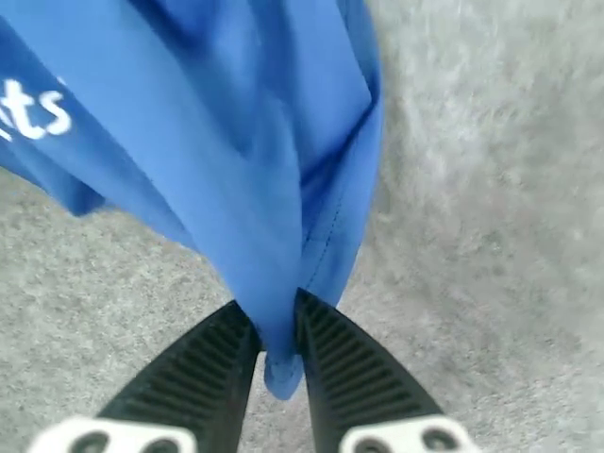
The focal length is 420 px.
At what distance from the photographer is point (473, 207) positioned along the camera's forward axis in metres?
0.198

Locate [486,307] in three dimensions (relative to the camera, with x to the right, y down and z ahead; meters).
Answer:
(0.090, 0.041, 0.219)

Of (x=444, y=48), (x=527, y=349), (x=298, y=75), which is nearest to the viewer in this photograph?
(x=298, y=75)

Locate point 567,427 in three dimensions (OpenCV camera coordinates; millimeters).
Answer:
(153, 120, 254)

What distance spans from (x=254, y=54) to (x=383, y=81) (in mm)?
59

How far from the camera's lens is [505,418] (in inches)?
9.73

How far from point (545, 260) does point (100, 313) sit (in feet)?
0.716

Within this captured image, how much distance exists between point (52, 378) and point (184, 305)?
81mm

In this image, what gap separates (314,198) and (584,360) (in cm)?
18.8

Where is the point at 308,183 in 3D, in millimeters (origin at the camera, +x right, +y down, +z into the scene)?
(-1, -16, 161)

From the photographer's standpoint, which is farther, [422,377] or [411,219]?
[422,377]

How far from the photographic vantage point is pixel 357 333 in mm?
109

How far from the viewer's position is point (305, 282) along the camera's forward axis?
0.161m

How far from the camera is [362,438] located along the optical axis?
0.074 meters

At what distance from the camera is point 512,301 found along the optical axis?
8.60 inches

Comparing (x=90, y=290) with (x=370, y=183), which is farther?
(x=90, y=290)

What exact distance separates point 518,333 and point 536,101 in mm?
119

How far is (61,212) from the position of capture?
18.6 centimetres

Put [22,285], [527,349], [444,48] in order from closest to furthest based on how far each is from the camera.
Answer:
[444,48], [22,285], [527,349]

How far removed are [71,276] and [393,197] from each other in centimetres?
15.3

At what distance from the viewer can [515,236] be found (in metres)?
0.205

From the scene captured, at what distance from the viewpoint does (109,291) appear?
0.201m

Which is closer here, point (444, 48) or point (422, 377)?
point (444, 48)
